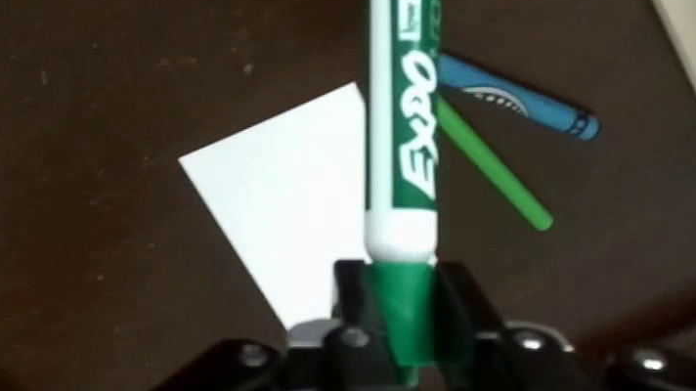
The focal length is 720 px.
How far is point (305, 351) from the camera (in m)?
0.132
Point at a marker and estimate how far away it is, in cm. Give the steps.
Pixel: (394, 60)
Edge pixels: (367, 117), (436, 117)
Apparent span = 436 - 367 = 69 px
Actual span ≈ 1.5 cm
Distance from the camera = focal length × actual span / apparent span = 720 × 1.5 / 69 = 15.7 cm
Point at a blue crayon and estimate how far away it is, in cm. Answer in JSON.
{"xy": [463, 76], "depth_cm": 24.2}
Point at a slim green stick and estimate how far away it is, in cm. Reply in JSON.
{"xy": [468, 143], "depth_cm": 25.5}
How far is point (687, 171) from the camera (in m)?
0.264
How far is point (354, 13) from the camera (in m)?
0.236
